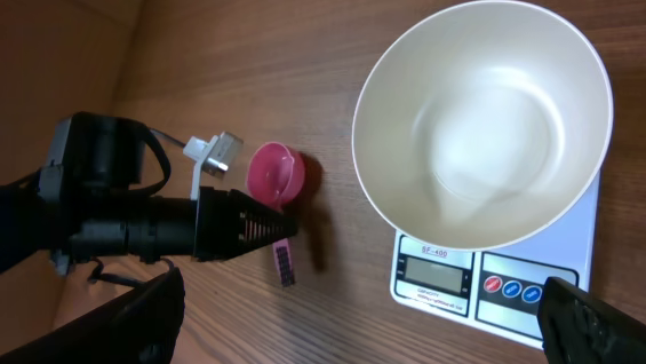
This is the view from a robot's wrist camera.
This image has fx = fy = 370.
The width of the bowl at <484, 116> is 16.5 cm.
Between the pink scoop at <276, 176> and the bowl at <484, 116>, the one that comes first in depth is the bowl.
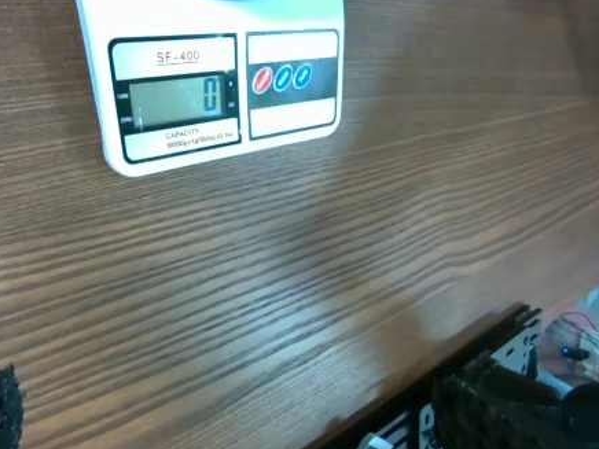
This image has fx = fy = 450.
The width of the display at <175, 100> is 1.9 cm.
